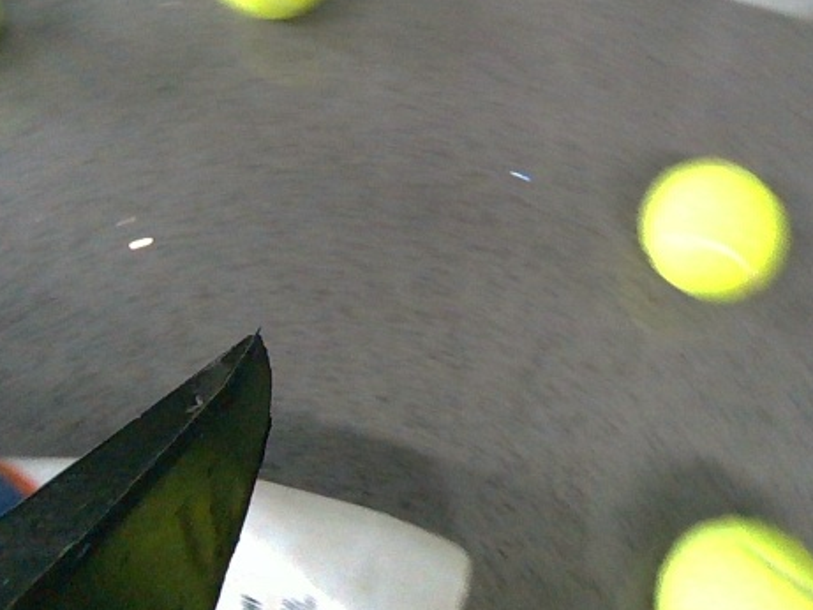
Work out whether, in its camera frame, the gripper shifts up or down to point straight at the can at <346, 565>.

down

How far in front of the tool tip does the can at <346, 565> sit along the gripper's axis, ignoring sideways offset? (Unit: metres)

0.070

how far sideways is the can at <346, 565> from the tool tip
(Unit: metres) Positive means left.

+0.060

